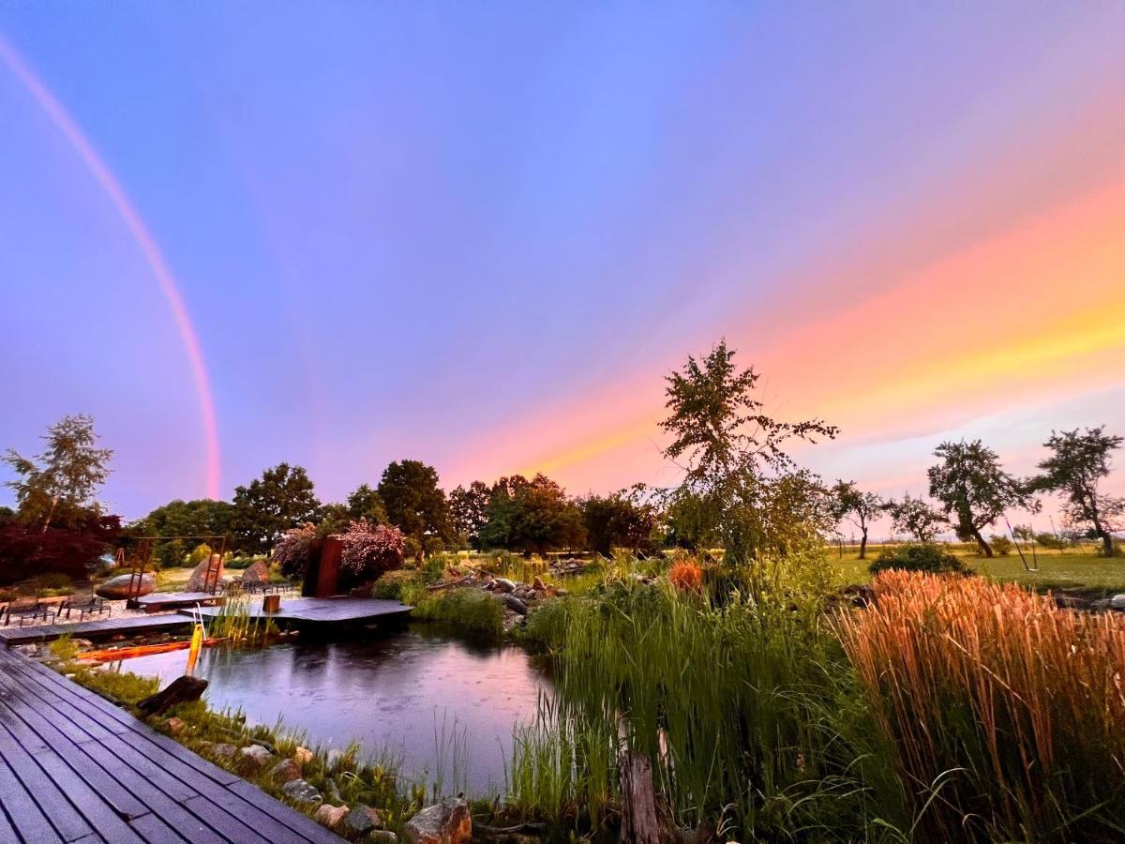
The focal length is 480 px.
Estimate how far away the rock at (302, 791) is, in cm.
295.9
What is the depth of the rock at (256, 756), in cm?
335.2
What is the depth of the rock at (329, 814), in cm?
268.0
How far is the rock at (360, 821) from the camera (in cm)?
266.4
